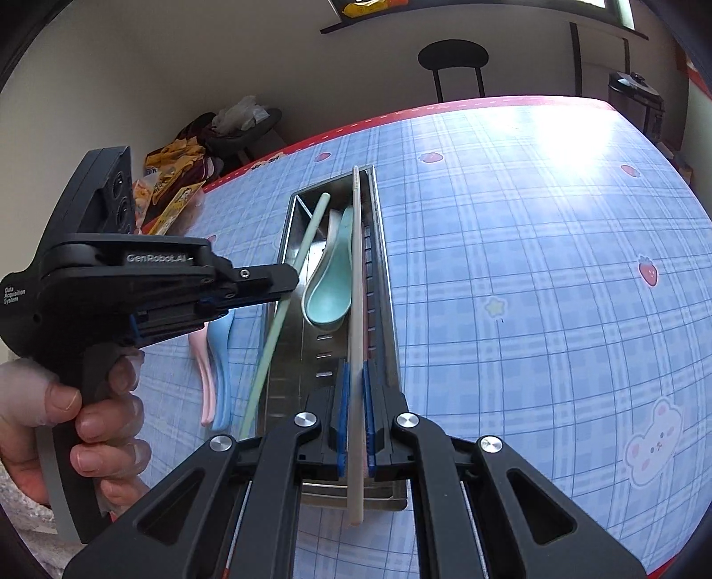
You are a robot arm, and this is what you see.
> Depth reading at pixel (246, 370)? Use metres. Roughly is fine. Number only.
0.24
> how far is pixel (164, 105) from pixel (180, 264) in real life
Use metres. Roughly is fine. Number only.
1.38
> Give me the depth of pixel (402, 214). Use metres. Roughly is fine. Number only.
0.26
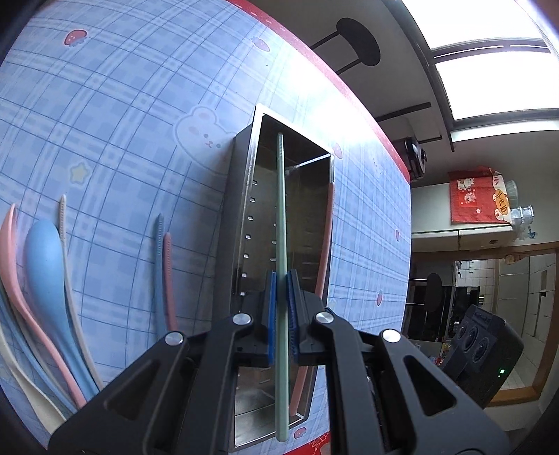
> Depth reading at pixel (424, 191)? Use metres. Roughly is fine. Number only.
1.53
> how far is pixel (251, 112) from pixel (210, 345) in real life
Use metres. Roughly is fine. Number only.
0.20
> Give me the depth of pixel (451, 268). Use metres. Roughly is fine. Number only.
2.46
